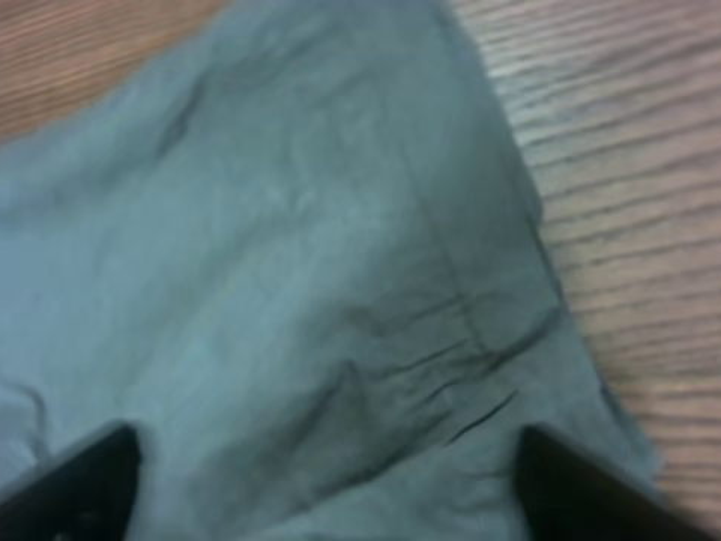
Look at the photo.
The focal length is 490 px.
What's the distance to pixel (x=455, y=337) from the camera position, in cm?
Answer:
19.9
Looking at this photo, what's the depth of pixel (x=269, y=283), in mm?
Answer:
211
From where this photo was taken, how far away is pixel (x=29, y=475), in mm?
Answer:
244
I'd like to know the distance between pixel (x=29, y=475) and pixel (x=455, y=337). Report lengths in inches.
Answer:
9.1
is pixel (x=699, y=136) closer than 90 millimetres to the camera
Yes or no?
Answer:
No
